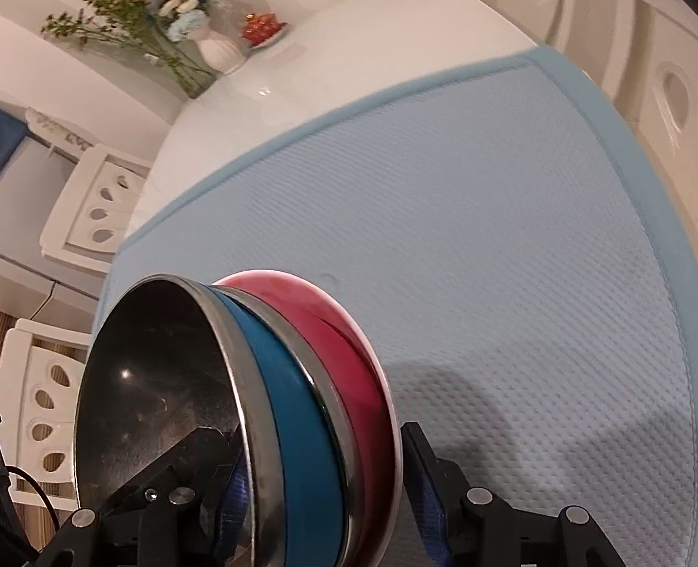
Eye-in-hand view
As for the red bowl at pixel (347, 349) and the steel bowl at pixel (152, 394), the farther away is the steel bowl.
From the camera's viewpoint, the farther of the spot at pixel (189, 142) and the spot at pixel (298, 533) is the spot at pixel (189, 142).
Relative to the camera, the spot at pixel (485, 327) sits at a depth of 19.5 cm.
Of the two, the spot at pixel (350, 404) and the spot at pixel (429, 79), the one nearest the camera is the spot at pixel (350, 404).
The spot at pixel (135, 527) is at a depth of 5.5 cm.
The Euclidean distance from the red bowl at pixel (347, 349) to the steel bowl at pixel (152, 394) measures 9.8 cm.
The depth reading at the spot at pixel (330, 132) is 35.3 cm.
